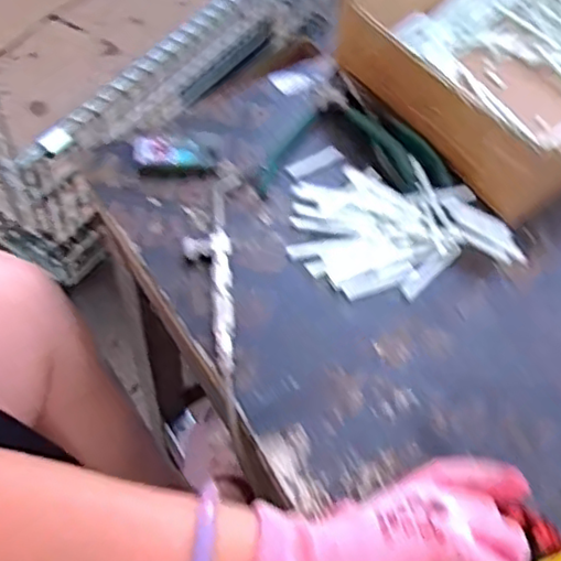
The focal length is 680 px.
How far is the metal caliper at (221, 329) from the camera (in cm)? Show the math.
Edges: (228, 164), (235, 448)
True span ≈ 20.3 cm
Apparent span = √((235 - 228)² + (448 - 164)²) = 284 px
Depth = focal length × true span / apparent span = 680 × 20.3 / 284 = 48.6 cm
